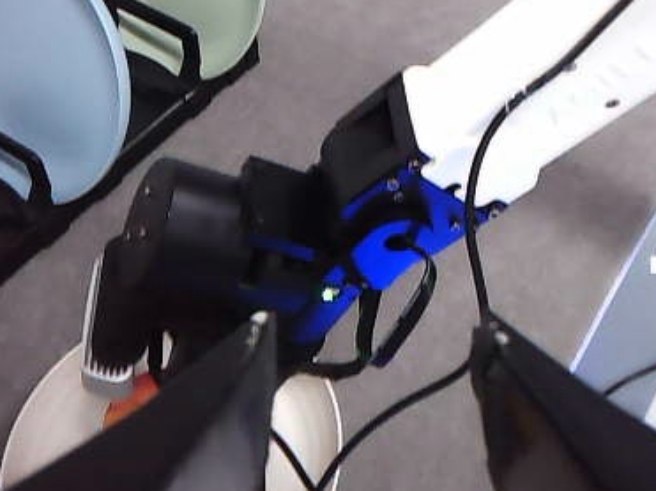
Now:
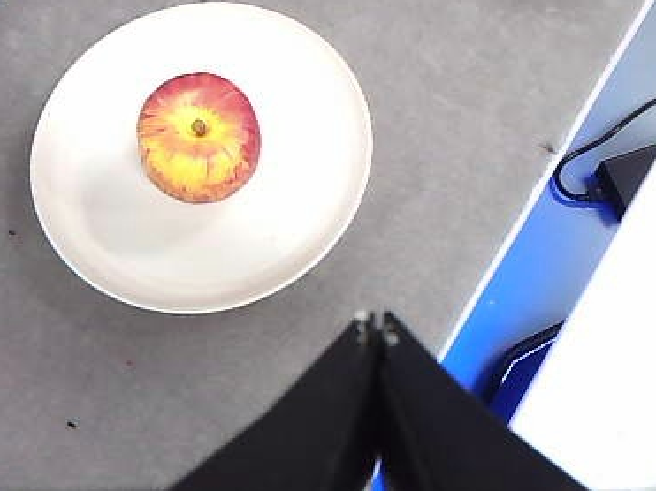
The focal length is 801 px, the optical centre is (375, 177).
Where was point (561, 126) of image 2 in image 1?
hidden
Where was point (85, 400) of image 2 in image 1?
out of view
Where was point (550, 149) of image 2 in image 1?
hidden
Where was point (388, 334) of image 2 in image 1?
on the gripper
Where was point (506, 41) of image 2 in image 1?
hidden
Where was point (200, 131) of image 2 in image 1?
hidden
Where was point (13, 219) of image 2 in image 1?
out of view
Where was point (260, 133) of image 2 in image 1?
hidden
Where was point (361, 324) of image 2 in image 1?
on the gripper
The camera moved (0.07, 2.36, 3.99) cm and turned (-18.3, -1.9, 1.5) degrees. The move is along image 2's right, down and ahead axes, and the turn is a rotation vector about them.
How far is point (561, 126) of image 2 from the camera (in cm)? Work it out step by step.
In image 1: hidden, so can't triangulate
Depth: about 51.3 cm
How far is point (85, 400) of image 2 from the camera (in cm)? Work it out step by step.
In image 1: out of view, so can't triangulate
Depth: about 45.4 cm
